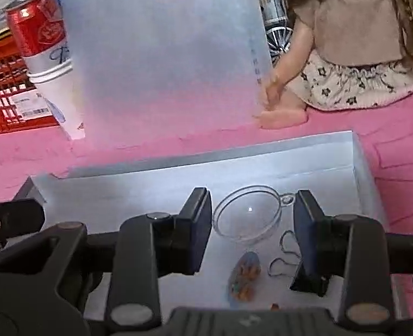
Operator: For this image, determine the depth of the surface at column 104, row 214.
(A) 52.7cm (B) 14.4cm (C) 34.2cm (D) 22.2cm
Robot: C
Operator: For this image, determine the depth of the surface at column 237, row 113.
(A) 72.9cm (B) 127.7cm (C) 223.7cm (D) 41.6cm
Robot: D
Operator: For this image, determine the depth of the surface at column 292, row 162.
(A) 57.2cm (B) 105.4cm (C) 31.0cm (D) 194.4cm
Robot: C
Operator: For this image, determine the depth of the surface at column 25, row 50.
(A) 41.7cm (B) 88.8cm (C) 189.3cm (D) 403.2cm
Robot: A
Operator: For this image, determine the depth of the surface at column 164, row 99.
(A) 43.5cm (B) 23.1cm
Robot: A
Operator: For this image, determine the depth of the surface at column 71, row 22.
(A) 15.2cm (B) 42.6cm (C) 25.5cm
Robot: B
